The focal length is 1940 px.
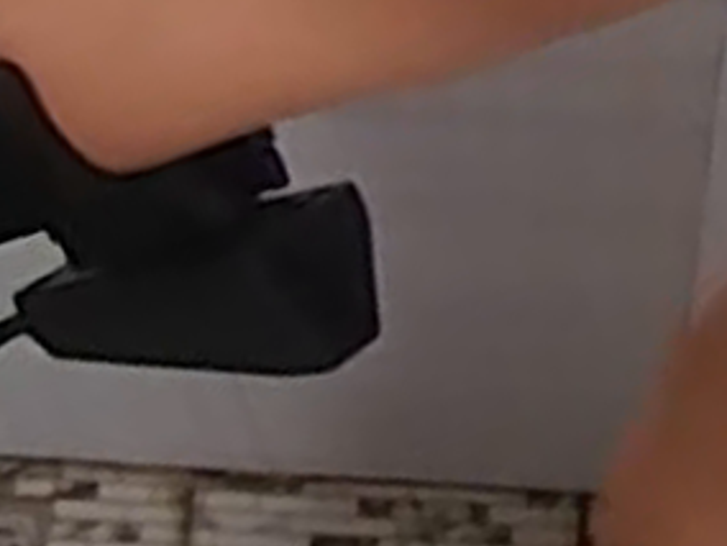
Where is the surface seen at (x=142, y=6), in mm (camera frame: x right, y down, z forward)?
(-34, -41, 307)

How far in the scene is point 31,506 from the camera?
1523 mm

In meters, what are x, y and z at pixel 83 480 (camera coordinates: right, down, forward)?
(-0.214, 0.160, 1.530)

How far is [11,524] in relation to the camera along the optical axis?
151.8cm

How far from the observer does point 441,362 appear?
58.58 inches

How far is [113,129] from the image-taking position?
325 millimetres

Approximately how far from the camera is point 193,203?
359 millimetres

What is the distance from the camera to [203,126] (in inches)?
12.72

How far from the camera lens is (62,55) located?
12.52 inches

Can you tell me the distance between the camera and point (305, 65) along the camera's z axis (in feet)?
0.98

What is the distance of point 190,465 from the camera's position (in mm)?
1531

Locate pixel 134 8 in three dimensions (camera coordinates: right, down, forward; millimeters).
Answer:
(-35, -41, 308)
